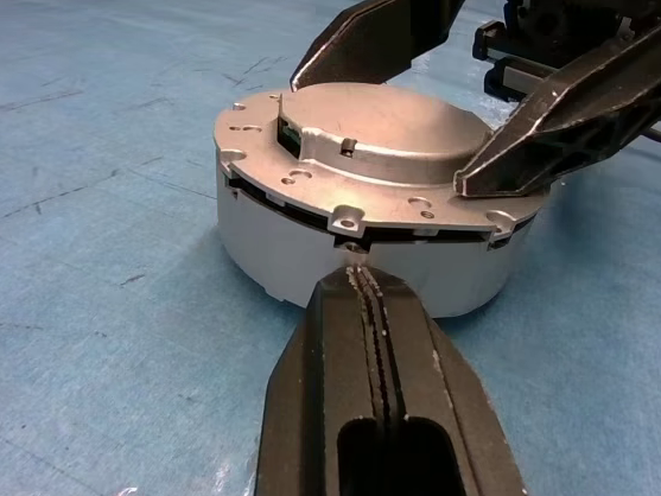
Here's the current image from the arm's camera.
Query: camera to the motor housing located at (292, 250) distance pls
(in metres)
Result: 0.111 metres
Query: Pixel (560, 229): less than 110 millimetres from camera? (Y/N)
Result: N
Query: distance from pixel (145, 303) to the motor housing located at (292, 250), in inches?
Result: 1.9 inches
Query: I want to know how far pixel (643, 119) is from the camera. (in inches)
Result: 4.6 inches
